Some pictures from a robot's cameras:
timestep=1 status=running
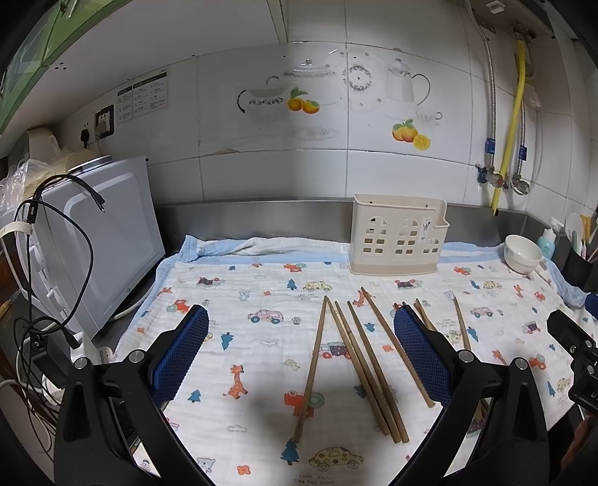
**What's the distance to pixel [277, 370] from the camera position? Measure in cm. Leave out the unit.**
25.2

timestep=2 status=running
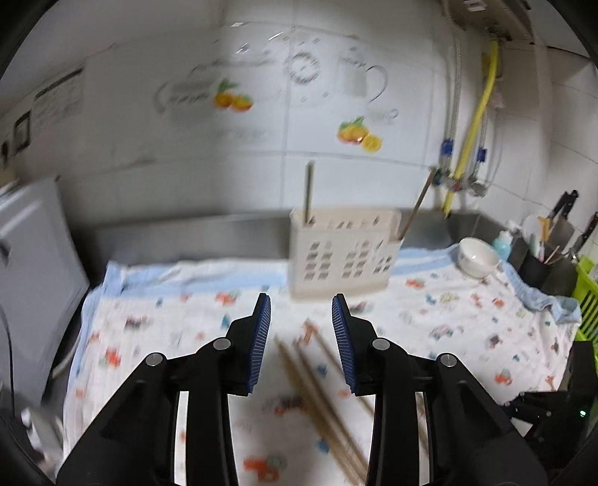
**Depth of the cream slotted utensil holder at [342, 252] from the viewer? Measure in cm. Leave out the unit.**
34.9

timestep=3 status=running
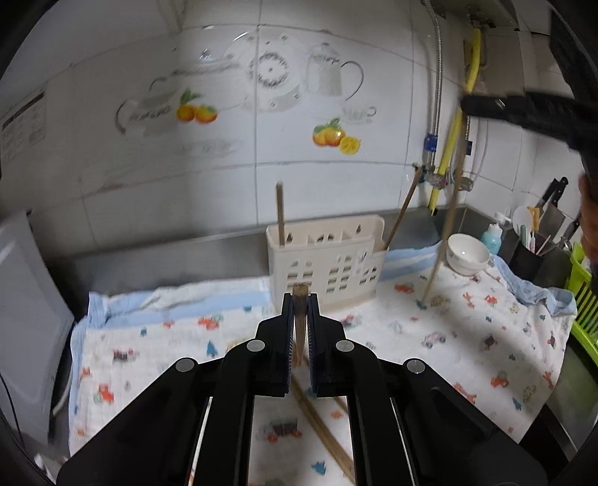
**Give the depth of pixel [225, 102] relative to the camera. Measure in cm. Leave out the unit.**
29.7

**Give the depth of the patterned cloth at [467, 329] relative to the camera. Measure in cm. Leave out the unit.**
32.9

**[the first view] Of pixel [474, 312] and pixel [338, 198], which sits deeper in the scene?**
pixel [338, 198]

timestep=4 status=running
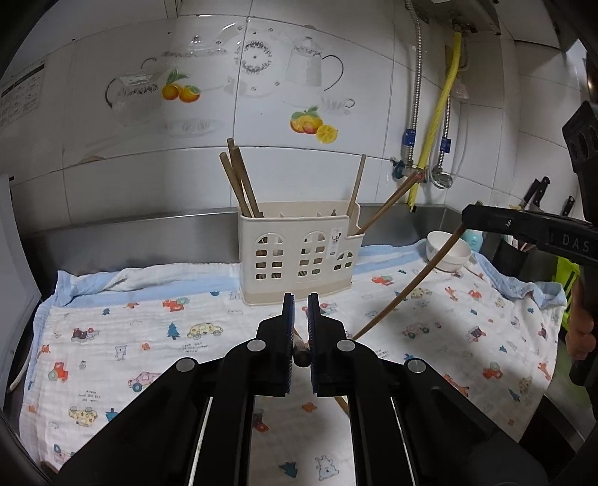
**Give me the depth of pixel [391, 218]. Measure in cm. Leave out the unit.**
54.9

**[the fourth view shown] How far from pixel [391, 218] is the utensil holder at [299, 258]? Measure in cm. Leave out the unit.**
33.1

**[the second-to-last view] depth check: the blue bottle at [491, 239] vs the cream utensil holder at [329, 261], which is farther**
blue bottle

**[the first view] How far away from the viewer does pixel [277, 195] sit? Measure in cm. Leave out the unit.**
50.9

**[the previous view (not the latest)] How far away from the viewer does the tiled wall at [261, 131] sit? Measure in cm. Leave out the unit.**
34.0

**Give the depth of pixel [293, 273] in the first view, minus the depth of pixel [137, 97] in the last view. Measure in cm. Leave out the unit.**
20.2

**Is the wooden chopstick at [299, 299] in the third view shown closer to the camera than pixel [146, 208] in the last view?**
yes

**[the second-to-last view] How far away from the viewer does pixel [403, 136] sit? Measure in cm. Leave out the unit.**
43.1

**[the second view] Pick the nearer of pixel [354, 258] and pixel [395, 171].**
pixel [354, 258]

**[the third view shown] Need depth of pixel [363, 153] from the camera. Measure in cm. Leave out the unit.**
42.2

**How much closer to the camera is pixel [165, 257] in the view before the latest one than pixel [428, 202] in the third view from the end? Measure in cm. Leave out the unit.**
18.4

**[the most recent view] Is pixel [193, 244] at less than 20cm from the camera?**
no

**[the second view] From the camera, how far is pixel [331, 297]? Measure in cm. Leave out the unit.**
39.3

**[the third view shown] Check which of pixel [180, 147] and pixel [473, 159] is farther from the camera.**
pixel [473, 159]

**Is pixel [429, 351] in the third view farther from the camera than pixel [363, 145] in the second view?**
no

